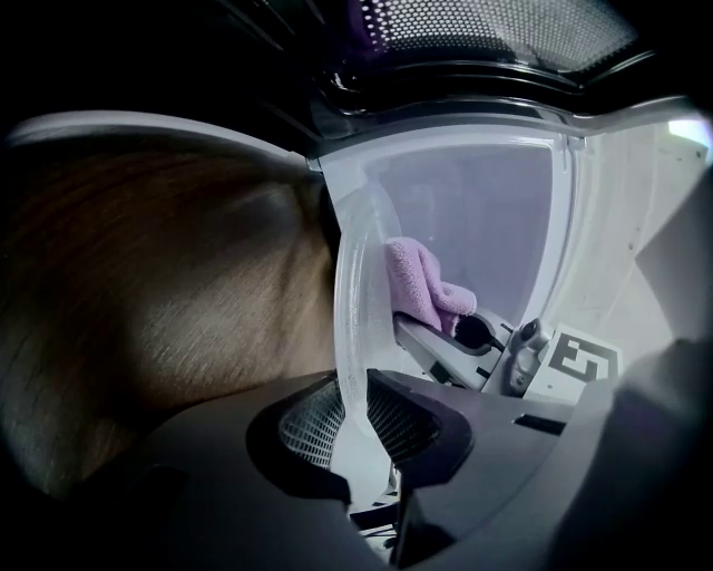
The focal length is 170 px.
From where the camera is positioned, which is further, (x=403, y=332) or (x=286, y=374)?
(x=403, y=332)

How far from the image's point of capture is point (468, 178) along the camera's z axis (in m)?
0.270

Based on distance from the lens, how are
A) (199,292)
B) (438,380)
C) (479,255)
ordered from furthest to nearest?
(479,255)
(438,380)
(199,292)

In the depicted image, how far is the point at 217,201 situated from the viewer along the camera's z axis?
61mm

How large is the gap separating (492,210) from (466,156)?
0.109m

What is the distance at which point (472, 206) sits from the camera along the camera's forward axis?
0.293m

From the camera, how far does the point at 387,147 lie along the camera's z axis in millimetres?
108

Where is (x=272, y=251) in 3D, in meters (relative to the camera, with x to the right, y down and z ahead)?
(-0.052, -0.023, 0.098)

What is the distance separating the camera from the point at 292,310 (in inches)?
4.42

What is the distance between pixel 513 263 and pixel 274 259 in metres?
0.338

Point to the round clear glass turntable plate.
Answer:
[354,286]

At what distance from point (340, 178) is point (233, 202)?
0.301 feet

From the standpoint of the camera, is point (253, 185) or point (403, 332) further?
point (403, 332)

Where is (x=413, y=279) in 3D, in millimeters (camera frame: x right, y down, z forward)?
(45, -7, 127)

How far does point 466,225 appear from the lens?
334 millimetres

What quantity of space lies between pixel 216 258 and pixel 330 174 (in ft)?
0.373

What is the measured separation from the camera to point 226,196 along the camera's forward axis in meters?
0.066

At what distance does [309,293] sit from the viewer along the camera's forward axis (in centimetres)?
13.4
